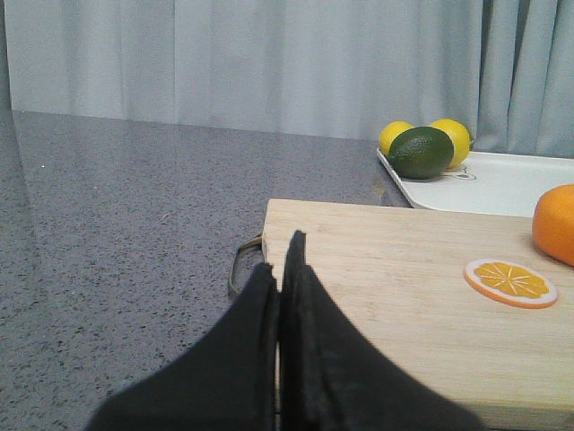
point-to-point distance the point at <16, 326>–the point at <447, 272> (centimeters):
27.3
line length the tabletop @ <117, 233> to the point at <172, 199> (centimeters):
8.7
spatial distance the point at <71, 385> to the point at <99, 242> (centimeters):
15.3
